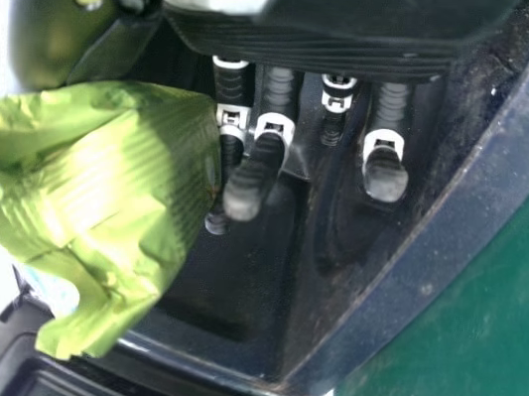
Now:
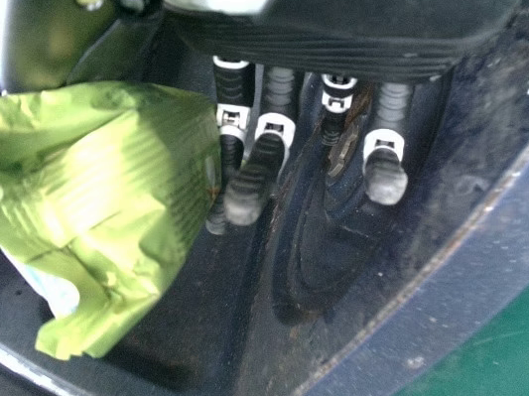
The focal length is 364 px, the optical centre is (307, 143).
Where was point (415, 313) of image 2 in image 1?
[423, 247]
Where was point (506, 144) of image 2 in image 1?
[476, 128]
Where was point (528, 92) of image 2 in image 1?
[491, 93]
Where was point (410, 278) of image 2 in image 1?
[418, 221]
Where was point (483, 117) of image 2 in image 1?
[465, 110]
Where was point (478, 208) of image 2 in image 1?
[459, 170]
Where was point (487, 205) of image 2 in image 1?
[464, 168]
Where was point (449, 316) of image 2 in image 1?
[447, 249]
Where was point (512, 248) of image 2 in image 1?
[485, 198]
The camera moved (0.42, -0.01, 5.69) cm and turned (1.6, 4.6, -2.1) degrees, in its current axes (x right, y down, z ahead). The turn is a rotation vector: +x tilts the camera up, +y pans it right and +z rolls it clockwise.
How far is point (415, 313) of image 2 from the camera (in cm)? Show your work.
Match in image 1: (423, 247)
Lens distortion: too large to triangulate
Estimated depth ≈ 10.8 cm
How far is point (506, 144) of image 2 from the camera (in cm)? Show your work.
Match in image 1: (476, 128)
Lens distortion: too large to triangulate
Estimated depth ≈ 9.2 cm
